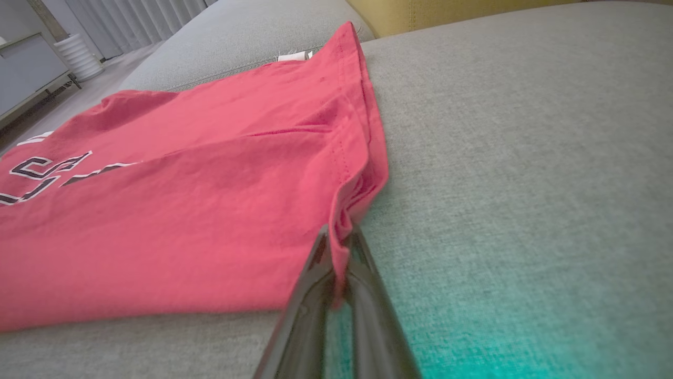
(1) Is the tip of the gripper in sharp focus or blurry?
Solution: Blurry
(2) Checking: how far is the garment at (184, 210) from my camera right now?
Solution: Looks like 11.7 cm.
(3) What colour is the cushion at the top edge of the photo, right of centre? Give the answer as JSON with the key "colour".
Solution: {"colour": "yellow"}
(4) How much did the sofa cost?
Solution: Can't tell from the photo
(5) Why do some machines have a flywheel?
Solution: A flywheel stores rotational energy and helps keep the machine's speed steady.
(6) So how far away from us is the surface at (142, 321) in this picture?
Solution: It's about 9.8 cm away.
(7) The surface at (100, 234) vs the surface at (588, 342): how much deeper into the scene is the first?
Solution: The surface at (100, 234) is farther by 4.8 cm.
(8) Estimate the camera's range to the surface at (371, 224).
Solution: The surface at (371, 224) sits about 10.4 cm away.
